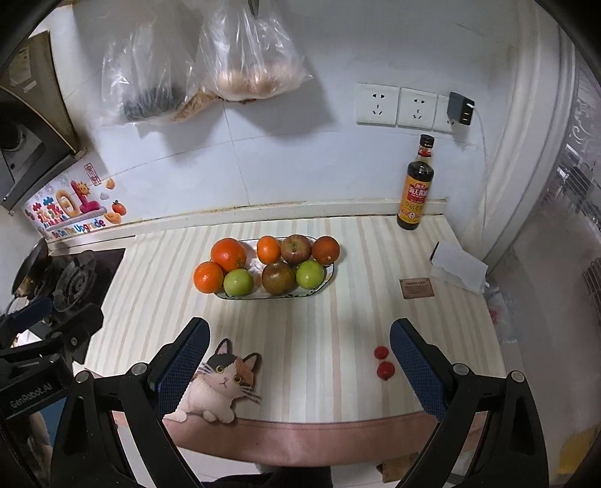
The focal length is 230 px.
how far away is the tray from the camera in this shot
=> 506 millimeters
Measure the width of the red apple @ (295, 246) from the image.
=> 60 millimeters
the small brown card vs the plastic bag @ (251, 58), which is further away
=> The small brown card
